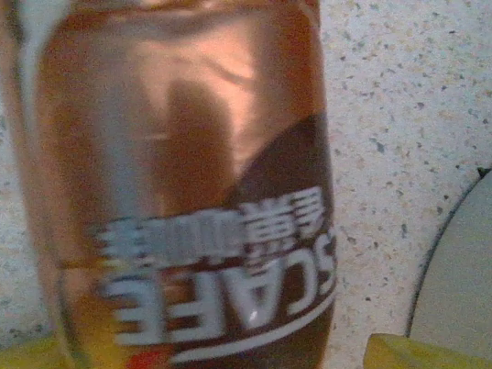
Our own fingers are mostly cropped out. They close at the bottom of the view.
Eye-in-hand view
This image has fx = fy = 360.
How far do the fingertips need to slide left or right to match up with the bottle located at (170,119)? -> 1.0 cm to the left
